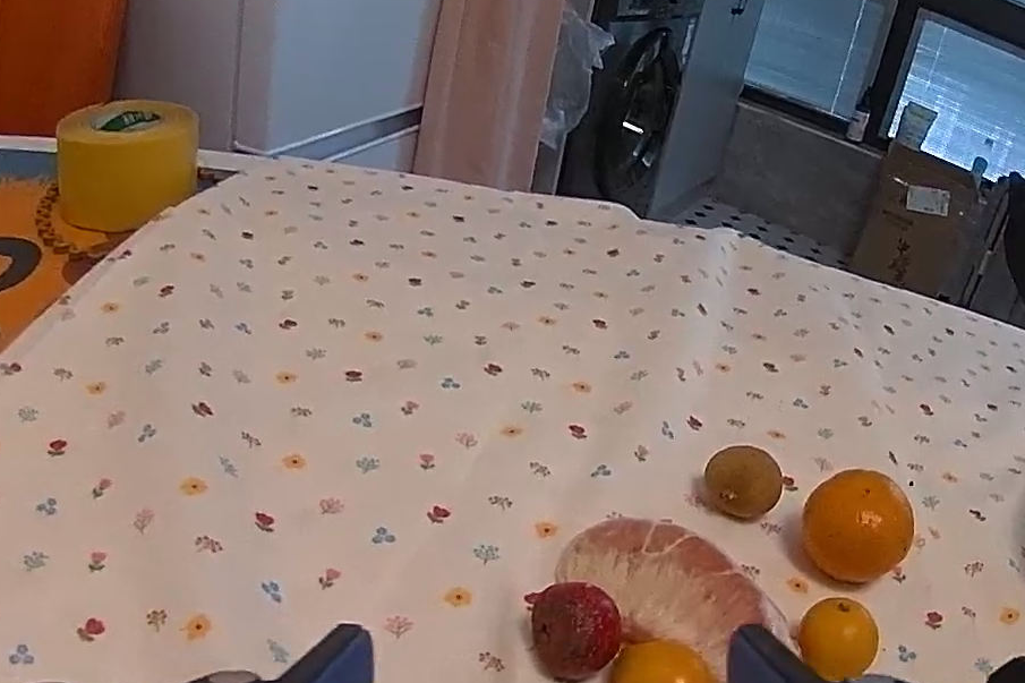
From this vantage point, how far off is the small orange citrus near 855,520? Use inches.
10.6 in
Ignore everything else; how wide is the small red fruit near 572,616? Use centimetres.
2.4 cm
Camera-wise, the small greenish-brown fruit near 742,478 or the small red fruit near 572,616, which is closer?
the small red fruit
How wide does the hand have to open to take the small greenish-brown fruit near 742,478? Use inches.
1.1 in
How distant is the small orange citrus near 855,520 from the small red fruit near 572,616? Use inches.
4.3 in
